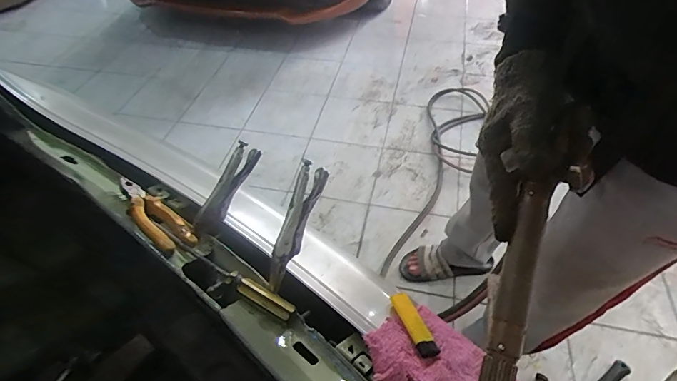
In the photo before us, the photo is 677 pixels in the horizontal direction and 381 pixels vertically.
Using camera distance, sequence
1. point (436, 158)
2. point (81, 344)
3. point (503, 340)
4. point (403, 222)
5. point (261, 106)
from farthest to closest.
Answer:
point (261, 106) > point (436, 158) > point (403, 222) > point (81, 344) > point (503, 340)

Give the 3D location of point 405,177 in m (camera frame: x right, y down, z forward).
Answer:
(0.263, -0.051, 1.575)

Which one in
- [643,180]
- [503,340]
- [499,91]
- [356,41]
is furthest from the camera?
[356,41]

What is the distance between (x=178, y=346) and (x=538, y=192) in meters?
0.42

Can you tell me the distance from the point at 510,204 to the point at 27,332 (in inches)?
33.38

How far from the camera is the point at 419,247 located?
1299 mm

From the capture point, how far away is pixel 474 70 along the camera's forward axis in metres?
2.12

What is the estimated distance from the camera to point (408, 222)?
4.607 ft

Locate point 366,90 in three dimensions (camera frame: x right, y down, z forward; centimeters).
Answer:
(14.2, -50.6, 203.9)

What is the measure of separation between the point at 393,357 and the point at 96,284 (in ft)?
2.17

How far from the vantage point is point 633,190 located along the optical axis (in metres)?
0.47

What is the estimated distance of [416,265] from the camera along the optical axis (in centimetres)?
125.5

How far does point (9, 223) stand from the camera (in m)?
0.70

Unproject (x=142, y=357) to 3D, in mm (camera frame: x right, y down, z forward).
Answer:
(-271, 231, 559)

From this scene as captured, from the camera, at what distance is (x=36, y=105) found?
2.290ft

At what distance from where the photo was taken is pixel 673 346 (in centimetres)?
109.2

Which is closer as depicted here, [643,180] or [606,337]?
[643,180]

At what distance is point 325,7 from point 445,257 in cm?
163.7

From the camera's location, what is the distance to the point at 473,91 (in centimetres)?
196.5

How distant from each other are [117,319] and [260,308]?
0.55m

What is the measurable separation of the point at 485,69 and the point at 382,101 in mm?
614

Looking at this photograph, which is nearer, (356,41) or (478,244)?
(478,244)

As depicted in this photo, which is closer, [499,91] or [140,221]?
[499,91]
